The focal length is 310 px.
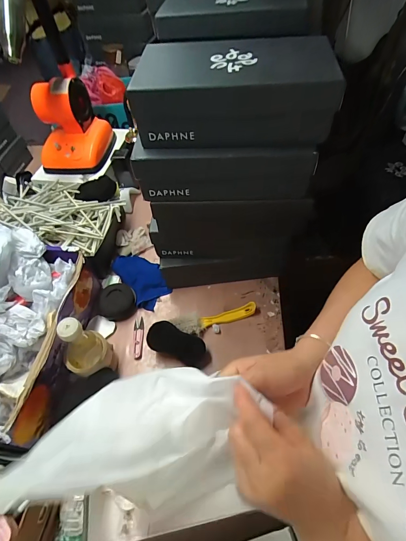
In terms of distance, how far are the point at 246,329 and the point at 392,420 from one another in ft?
1.575

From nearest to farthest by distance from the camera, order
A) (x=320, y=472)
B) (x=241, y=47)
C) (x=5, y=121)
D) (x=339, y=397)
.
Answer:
(x=320, y=472) < (x=339, y=397) < (x=241, y=47) < (x=5, y=121)

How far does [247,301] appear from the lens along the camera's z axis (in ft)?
2.458

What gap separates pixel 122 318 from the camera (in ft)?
2.422

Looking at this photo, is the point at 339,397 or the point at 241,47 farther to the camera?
the point at 241,47

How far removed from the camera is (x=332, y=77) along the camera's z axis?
41.0 centimetres

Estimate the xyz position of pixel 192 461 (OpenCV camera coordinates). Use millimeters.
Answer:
(-10, 175, 280)

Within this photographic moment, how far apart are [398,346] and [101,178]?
785 mm

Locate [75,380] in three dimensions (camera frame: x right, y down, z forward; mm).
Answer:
(-266, 229, 638)

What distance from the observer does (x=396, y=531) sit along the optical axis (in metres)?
0.203

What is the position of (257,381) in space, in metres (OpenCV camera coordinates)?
(0.056, 0.114, 0.314)

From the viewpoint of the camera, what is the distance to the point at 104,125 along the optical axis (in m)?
0.957

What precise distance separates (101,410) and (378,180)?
111.3 cm

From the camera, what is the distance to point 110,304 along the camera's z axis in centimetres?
74.2

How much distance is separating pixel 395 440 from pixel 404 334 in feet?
0.258

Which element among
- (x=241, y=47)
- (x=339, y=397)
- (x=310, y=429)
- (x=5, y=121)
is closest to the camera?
(x=339, y=397)

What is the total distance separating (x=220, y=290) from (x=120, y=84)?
817 mm

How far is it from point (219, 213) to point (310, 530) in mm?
471

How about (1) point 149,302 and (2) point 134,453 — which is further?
(1) point 149,302

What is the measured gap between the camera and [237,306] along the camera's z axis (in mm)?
743

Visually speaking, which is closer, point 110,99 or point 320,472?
point 320,472

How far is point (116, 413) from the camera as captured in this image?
31.8cm

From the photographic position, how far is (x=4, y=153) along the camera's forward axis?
3.298ft
